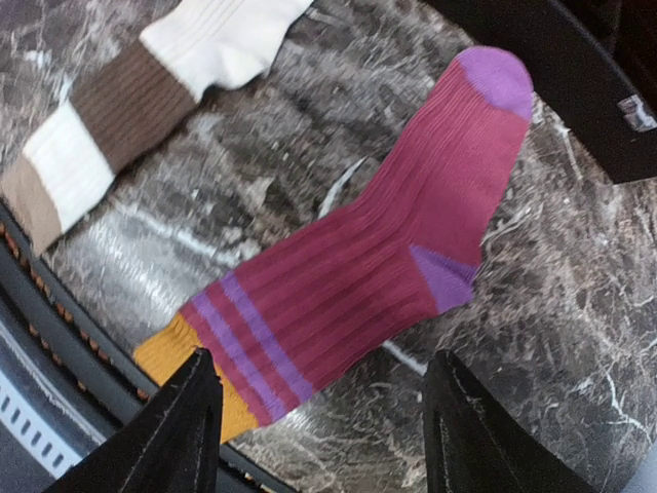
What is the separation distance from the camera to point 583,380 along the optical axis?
0.225 metres

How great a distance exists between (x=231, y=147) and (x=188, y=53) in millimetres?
68

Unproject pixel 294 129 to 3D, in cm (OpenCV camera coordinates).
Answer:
(-1.4, -6.8, 19.7)

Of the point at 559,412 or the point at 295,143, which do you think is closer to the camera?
the point at 295,143

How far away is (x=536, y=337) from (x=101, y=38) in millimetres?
373

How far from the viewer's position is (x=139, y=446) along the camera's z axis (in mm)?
45

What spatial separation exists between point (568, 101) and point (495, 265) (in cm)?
14.0

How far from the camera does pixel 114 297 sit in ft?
0.593

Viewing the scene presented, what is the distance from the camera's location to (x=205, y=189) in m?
0.189

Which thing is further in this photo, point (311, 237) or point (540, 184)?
point (540, 184)

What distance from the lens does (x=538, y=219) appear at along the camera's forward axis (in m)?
0.218

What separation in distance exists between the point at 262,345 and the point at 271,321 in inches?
0.56

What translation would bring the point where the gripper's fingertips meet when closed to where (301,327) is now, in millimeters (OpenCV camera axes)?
(-10, 14, 108)

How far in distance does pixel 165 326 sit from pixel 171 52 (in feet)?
0.539

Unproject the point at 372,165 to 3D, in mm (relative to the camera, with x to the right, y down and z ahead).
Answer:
(32, -48, 202)

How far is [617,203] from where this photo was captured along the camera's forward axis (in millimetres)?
233

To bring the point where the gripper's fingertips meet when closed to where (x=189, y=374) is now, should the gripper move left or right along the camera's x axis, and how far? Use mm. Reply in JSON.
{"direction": "left", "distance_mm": 28}

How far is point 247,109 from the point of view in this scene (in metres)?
0.193

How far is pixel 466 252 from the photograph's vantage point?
0.657ft

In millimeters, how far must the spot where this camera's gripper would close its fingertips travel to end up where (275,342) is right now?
112

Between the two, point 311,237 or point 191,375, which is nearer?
point 191,375

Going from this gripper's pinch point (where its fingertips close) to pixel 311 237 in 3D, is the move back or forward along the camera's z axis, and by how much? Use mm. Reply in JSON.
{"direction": "forward", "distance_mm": 111}

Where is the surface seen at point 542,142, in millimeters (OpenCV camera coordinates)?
(169, -79, 221)

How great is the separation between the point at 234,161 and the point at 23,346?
187mm

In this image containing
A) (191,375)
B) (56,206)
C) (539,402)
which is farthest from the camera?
(539,402)

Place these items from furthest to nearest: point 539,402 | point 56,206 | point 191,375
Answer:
point 539,402
point 56,206
point 191,375

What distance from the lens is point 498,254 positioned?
0.213 m
